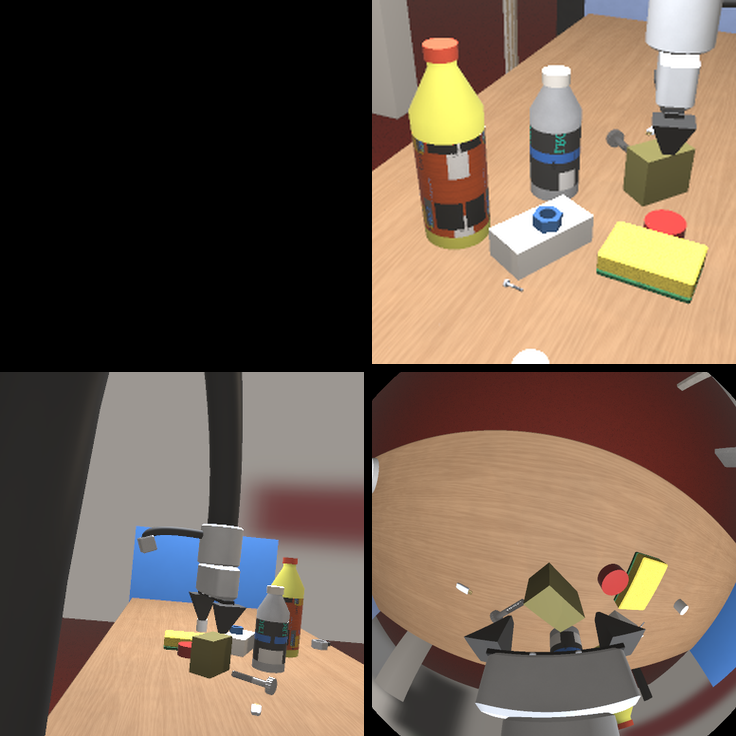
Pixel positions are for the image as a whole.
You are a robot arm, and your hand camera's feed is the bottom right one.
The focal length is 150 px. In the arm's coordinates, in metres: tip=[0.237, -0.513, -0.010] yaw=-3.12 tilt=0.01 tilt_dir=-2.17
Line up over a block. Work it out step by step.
Block: at (553, 599)
Spot straight below the gripper: (553, 608)
Gap right in the picture: about 0.000 m
Gap up in the picture: about 0.015 m
Picture right, in the arm's axes = (cos(yaw), sin(yaw)) = (cos(-3.12), sin(-3.12)) = (-1.000, -0.022)
Picture up, in the arm's axes = (-sin(yaw), cos(yaw)) = (0.022, -1.000)
Move = gap right * picture right + gap up * picture up = 0.000 * (-1.000, -0.022) + 0.015 * (0.022, -1.000) = (0.000, -0.015) m
Target = tip + move = (0.237, -0.513) + (0.000, -0.015) = (0.237, -0.528) m
Length of the move = sqrt(0.000^2 + (-0.015)^2) = 0.015 m
Already lined up (within 0.02 m)? 0.015 < 0.02, so yes
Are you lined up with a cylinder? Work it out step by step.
Cylinder: at (612, 579)
Spot straight below the gripper: (553, 608)
Gap right in the picture: about 0.084 m
Gap up in the picture: about 0.010 m
Picture right, in the arm's axes = (cos(yaw), sin(yaw)) = (cos(-3.12), sin(-3.12)) = (-1.000, -0.022)
Picture up, in the arm's axes = (-sin(yaw), cos(yaw)) = (0.022, -1.000)
Move = gap right * picture right + gap up * picture up = 0.084 * (-1.000, -0.022) + 0.010 * (0.022, -1.000) = (-0.084, -0.012) m
Target = tip + move = (0.237, -0.513) + (-0.084, -0.012) = (0.153, -0.525) m
Length of the move = sqrt((-0.084)^2 + (-0.012)^2) = 0.085 m
Lined up (within 0.02 m)? 0.085 >= 0.02, so no
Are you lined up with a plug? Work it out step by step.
Plug: at (464, 588)
Spot straight below the gripper: (553, 608)
Gap right in the picture: about -0.147 m
Gap up in the picture: about -0.008 m (measured parallel to the ground, though from here the point appears above the landing spot)
Picture right, in the arm's axes = (cos(yaw), sin(yaw)) = (cos(-3.12), sin(-3.12)) = (-1.000, -0.022)
Picture up, in the arm's axes = (-sin(yaw), cos(yaw)) = (0.022, -1.000)
Move = gap right * picture right + gap up * picture up = -0.147 * (-1.000, -0.022) + (-0.008) * (0.022, -1.000) = (0.147, 0.011) m
Target = tip + move = (0.237, -0.513) + (0.147, 0.011) = (0.384, -0.502) m
Length of the move = sqrt(0.147^2 + 0.011^2) = 0.147 m
Lined up (within 0.02 m)? 0.147 >= 0.02, so no
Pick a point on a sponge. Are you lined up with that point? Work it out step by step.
Sponge: at (641, 582)
Spot straight below the gripper: (553, 608)
Gap right in the picture: about 0.132 m
Gap up in the picture: about 0.003 m
Picture right, in the arm's axes = (cos(yaw), sin(yaw)) = (cos(-3.12), sin(-3.12)) = (-1.000, -0.022)
Picture up, in the arm's axes = (-sin(yaw), cos(yaw)) = (0.022, -1.000)
Move = gap right * picture right + gap up * picture up = 0.132 * (-1.000, -0.022) + 0.003 * (0.022, -1.000) = (-0.132, -0.006) m
Target = tip + move = (0.237, -0.513) + (-0.132, -0.006) = (0.105, -0.519) m
Length of the move = sqrt((-0.132)^2 + (-0.006)^2) = 0.132 m
Lined up (within 0.02 m)? 0.132 >= 0.02, so no
